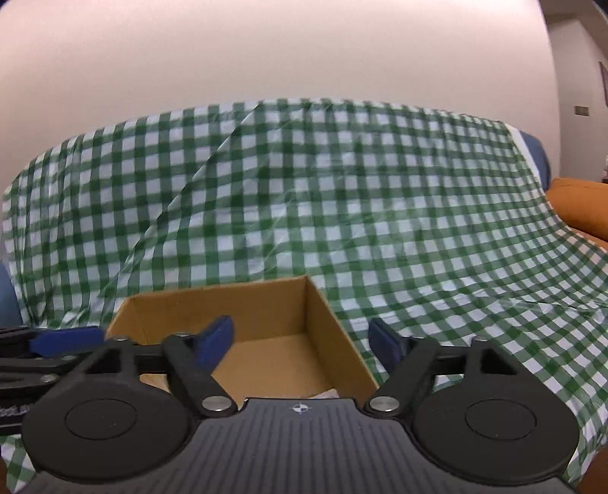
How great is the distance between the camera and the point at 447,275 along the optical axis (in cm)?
61.5

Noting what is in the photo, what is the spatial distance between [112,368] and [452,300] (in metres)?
0.61

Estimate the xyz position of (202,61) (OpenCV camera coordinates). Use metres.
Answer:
(-0.274, -0.535, 0.622)

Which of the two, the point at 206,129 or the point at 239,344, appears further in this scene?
the point at 206,129

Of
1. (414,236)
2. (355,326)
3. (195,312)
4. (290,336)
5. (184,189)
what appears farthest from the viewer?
(414,236)

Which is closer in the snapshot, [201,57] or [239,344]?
[239,344]

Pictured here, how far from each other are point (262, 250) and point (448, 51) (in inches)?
39.80

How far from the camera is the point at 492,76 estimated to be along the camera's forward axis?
32.93 inches

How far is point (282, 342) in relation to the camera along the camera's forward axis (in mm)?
427

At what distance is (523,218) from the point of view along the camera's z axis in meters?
0.70

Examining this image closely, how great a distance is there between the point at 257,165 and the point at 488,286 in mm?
604

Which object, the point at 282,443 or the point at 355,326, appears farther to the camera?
the point at 355,326

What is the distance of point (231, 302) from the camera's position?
0.40 meters

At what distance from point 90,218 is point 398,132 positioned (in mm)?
809

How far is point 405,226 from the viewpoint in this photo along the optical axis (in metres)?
0.66

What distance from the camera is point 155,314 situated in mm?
384

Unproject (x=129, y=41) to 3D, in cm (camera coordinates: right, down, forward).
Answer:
(-50.3, -62.4, 53.7)

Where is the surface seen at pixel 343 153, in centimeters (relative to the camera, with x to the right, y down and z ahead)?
(10.1, -24.3, 65.1)

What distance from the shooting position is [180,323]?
0.40 meters

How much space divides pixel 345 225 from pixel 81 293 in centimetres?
65.8

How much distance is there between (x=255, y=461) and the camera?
1.56 inches

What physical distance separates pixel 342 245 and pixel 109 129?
0.64 m

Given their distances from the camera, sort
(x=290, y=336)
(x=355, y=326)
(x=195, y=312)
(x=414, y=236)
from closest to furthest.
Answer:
(x=195, y=312)
(x=290, y=336)
(x=355, y=326)
(x=414, y=236)
